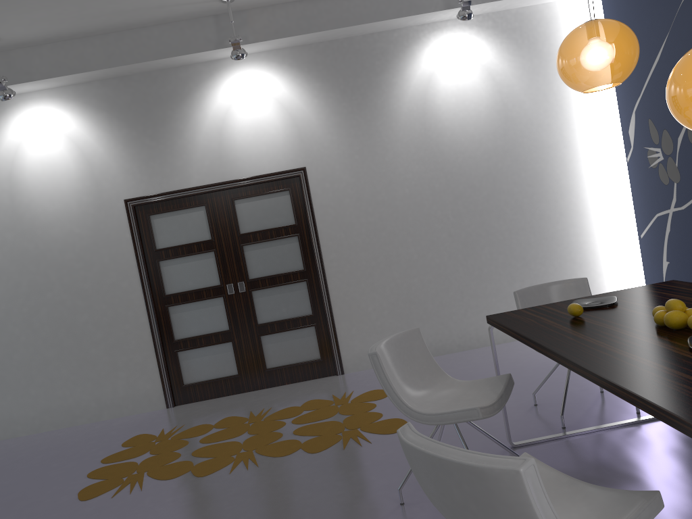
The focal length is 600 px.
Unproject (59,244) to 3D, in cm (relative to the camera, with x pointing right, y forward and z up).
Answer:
(-273, 572, 14)

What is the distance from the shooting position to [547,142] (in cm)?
587

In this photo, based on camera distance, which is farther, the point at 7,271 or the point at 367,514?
the point at 7,271

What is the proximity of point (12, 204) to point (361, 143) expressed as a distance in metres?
3.36

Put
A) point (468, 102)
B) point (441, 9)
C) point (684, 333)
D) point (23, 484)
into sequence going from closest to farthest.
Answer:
point (684, 333) → point (23, 484) → point (441, 9) → point (468, 102)

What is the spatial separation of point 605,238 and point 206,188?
394 cm

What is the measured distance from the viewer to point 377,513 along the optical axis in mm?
2992

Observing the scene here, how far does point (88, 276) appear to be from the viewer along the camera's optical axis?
18.8 ft

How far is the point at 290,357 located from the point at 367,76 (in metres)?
2.84

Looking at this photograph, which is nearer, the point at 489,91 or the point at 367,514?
the point at 367,514

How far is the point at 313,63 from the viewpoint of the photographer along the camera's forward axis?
573 centimetres

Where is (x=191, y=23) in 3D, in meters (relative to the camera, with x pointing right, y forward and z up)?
(-1.38, 5.37, 2.11)

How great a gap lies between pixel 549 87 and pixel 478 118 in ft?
2.49

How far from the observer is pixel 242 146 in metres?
5.74

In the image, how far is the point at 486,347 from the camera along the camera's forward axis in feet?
19.4

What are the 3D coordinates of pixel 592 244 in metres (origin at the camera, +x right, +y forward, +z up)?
(2.45, 5.94, 0.15)

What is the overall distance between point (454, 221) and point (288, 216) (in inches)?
63.8

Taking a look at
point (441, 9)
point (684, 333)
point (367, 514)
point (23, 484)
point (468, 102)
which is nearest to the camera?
point (684, 333)

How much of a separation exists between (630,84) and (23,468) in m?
6.04

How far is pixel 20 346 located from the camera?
18.9 ft

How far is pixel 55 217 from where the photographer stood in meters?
5.70

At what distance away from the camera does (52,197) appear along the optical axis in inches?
224

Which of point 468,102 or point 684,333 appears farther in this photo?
point 468,102
